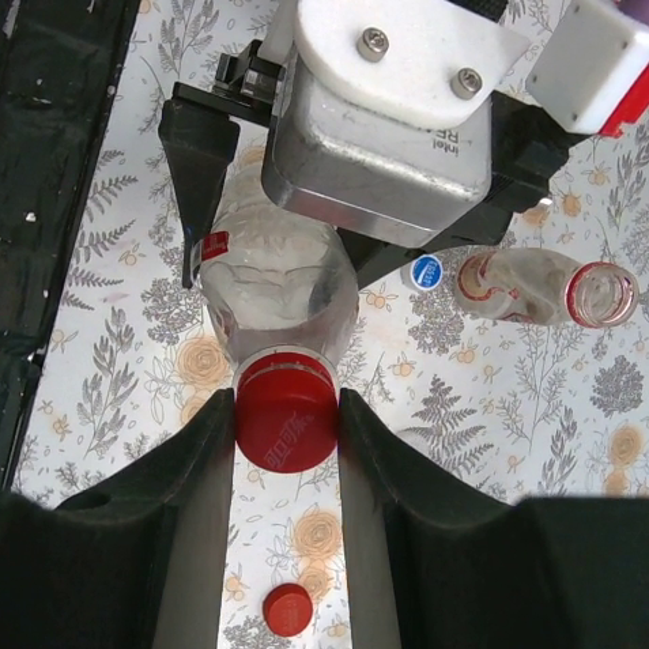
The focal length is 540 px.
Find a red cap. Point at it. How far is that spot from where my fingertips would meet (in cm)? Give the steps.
Where the fingertips would meet: pixel (288, 401), depth ≈ 14.9 cm
Red cap: pixel (285, 397), depth ≈ 14.1 cm
Forward = object depth − fingertip depth = 14.1 − 14.9 = -0.8 cm
Right of the fingertips ≈ -0.1 cm
Down from the fingertips ≈ -0.2 cm
Total distance = √(forward² + right² + down²) = √((-0.8)² + (-0.1)² + (-0.2)²) = 0.8 cm
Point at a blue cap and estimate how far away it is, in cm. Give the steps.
Position in the image: (426, 271)
Edges: (414, 284), (439, 260)
Apparent size = √((439 − 414)² + (284 − 260)²) = 35 px
True size ≈ 2.8 cm
Distance = focal length × true size ÷ apparent size = 540 × 2.8 ÷ 35 = 43.2 cm
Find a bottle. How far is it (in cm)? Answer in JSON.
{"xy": [532, 286], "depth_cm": 35.7}
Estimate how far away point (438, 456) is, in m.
0.459
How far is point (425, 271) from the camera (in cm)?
42.2
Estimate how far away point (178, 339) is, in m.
0.392
